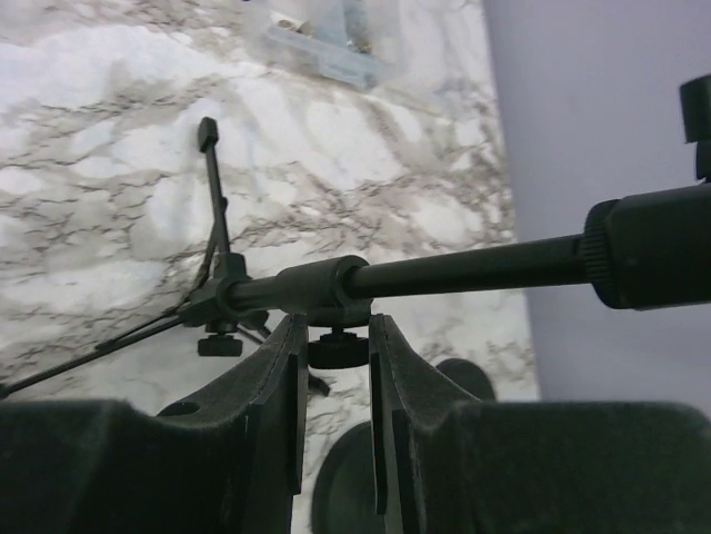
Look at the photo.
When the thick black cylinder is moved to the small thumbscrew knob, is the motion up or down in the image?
down

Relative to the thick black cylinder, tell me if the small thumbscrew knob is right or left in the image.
left

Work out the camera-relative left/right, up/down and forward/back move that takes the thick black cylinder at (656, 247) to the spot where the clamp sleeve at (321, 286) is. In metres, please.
left: 0.066, down: 0.009, forward: 0.063

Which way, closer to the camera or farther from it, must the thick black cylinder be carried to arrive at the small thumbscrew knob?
farther

